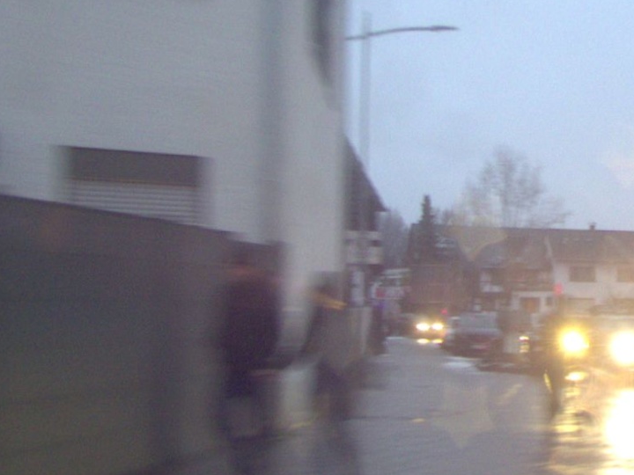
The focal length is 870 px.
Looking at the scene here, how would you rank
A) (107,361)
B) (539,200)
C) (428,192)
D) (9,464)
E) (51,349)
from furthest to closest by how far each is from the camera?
(428,192) > (539,200) > (107,361) > (51,349) > (9,464)

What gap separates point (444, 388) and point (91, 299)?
468 inches

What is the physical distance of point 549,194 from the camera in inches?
938

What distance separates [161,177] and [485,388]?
963 centimetres

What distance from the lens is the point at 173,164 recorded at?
9.82m

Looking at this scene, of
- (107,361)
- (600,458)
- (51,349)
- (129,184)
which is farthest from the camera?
(129,184)

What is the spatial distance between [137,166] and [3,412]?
4.46 m

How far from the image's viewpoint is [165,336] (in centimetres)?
711

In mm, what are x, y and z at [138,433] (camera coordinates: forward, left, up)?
(6800, 1278, -1406)

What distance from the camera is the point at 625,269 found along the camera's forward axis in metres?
74.3

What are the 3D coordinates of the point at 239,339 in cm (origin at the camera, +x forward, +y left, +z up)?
(673, 55, -73)

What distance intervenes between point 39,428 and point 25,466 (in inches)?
9.3

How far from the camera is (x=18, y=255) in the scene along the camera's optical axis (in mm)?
5773

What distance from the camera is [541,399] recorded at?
8.59 m

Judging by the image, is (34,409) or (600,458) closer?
(34,409)

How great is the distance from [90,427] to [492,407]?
26.8 ft

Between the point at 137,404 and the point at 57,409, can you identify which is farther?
the point at 137,404

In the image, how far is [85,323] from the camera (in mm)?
6339

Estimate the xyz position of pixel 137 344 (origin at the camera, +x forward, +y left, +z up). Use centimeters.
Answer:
(689, 128, -78)

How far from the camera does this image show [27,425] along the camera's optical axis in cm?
581

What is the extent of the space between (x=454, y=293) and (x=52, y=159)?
40.2 metres

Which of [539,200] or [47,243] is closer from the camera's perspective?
[47,243]

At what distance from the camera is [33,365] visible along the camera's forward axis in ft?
19.3
